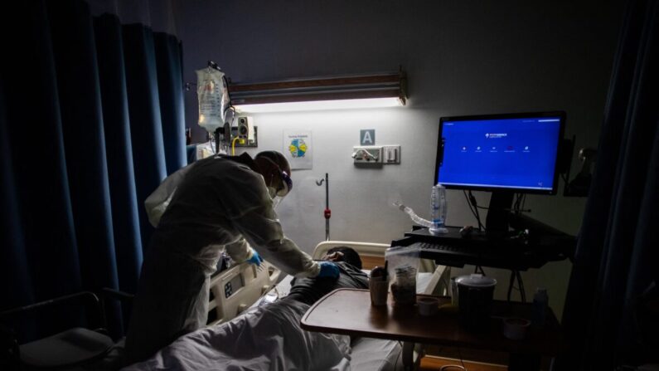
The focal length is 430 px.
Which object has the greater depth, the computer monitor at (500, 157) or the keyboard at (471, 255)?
computer monitor
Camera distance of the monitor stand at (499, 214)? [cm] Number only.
179.1
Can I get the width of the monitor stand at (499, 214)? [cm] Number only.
9.2
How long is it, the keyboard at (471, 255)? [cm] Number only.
45.7
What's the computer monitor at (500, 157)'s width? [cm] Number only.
51.0
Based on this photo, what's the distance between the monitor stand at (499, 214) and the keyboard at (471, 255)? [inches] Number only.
13.8
